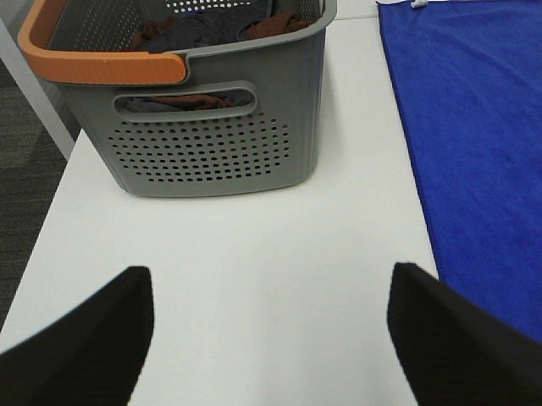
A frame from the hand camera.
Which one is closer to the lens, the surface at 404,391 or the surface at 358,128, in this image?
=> The surface at 404,391
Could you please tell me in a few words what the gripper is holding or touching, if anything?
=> Nothing; it appears empty.
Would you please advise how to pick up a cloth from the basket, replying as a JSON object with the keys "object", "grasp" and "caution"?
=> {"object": "cloth in the basket", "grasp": "reach in from above and pinch a raised fold", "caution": "lift slowly and avoid hitting the basket rim"}
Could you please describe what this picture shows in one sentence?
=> A grey perforated laundry basket with an orange handle holds dark and brown cloths on a white table, with a blue cloth spread out on the right and two dark gripper fingers at the bottom of the view.
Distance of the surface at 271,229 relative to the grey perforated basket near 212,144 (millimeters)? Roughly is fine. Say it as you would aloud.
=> One hundred nine millimetres
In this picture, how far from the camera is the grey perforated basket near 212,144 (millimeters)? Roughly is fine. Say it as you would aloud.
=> Three hundred ninety-three millimetres
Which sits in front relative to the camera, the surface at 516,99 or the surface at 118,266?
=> The surface at 118,266
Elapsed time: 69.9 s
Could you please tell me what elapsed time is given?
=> The elapsed time given is 69.9 s.
